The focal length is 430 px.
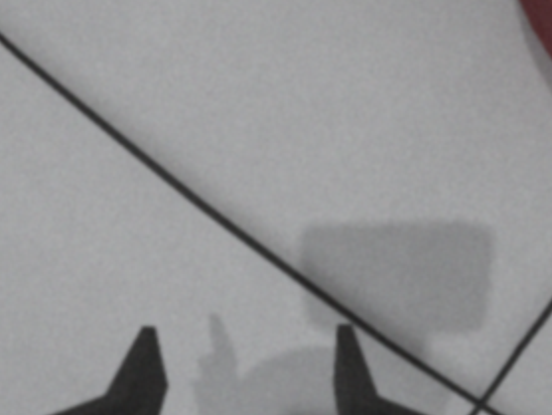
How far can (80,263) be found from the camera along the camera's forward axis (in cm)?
17.4

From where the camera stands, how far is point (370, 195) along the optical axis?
132mm

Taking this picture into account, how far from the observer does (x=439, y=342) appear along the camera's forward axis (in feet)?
0.47

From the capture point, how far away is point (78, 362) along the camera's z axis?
203 mm

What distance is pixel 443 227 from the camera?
0.13 metres

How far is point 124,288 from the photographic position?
173 mm

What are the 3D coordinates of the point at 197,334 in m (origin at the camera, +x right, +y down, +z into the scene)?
(-0.033, 0.053, 0.171)

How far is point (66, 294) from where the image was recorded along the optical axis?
0.606 ft

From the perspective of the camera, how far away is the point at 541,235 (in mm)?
121

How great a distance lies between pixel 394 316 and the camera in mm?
145
